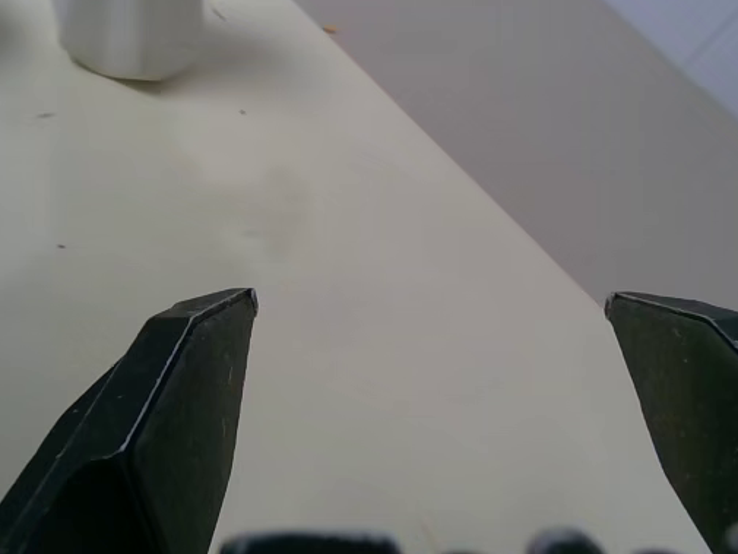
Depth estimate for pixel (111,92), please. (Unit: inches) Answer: 12.1 inches
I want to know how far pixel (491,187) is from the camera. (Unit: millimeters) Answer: 390 millimeters
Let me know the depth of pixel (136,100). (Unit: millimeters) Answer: 312 millimeters
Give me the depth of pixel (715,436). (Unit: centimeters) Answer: 7.4 centimeters
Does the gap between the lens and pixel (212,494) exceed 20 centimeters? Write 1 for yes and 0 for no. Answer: 0
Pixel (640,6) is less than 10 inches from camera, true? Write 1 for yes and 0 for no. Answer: 0
